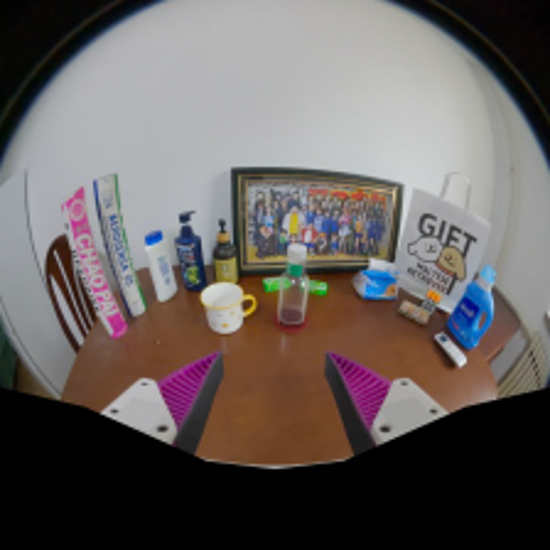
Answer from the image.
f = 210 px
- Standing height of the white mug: 8.9 centimetres
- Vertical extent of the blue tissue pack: 8.5 centimetres
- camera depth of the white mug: 45.0 centimetres
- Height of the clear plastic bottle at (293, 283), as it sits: 20.5 centimetres
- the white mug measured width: 11.0 centimetres
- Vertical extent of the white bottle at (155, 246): 19.0 centimetres
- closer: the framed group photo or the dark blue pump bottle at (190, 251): the dark blue pump bottle
